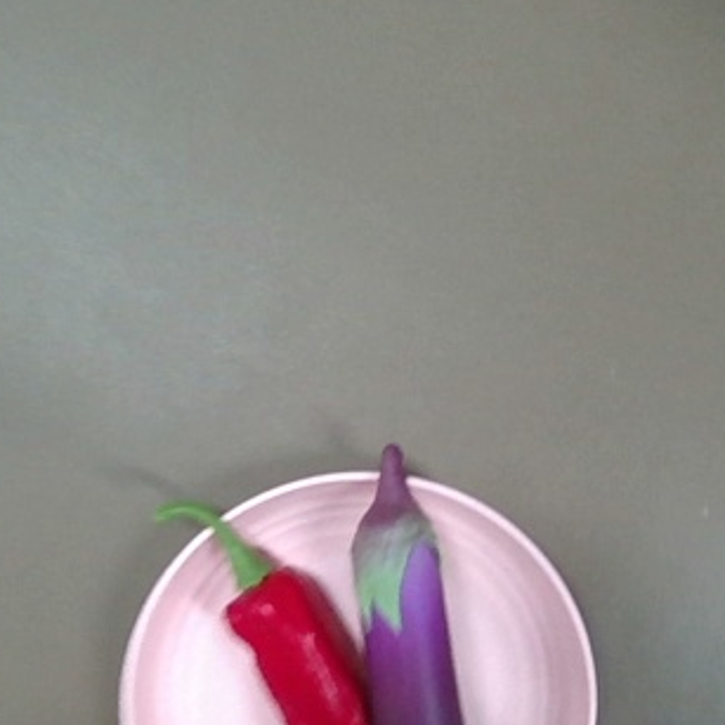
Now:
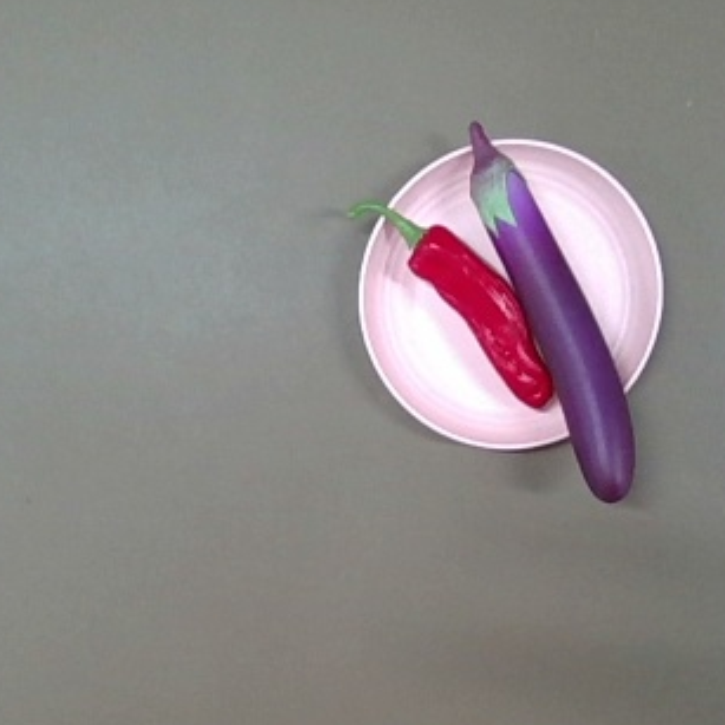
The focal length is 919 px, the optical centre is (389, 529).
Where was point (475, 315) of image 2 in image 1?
[301, 722]
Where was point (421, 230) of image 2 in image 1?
[262, 567]
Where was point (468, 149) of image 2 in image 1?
[373, 477]
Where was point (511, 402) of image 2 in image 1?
out of view
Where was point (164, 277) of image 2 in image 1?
out of view
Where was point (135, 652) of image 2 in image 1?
out of view
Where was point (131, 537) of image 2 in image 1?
out of view
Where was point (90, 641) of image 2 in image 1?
out of view
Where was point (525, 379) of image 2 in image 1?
out of view
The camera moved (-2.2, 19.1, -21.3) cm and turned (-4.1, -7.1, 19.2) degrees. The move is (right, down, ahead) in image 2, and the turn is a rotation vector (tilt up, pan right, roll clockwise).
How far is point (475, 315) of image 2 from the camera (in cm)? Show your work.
Same point in image 1: (301, 722)
Lens distortion: small
Corrected for the turn = (301, 722) rotated by (4.1, 7.1, -19.2) degrees = (470, 654)
Shift in y = 654 − 315 = 339 px
Pixels from centre = 654 − 529 = 125 px
Depth = (focal length × move down − pixels from centre × move ahead) ÷ shift = (919 × 19.1 − 125 × (-21.3)) ÷ 339 = (17552.9 − (-2662.5)) ÷ 339 = 20215.4 ÷ 339 = 59.6 cm
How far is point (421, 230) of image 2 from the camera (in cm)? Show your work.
Same point in image 1: (262, 567)
Lens distortion: small
Corrected for the turn = (262, 567) rotated by (4.1, 7.1, -19.2) degrees = (383, 523)
Shift in y = 523 − 230 = 293 px
Pixels from centre = 523 − 529 = -6 px
Depth = (focal length × move down − pixels from centre × move ahead) ÷ shift = (919 × 19.1 − (-6) × (-21.3)) ÷ 293 = (17552.9 − 127.8) ÷ 293 = 17425.1 ÷ 293 = 59.5 cm
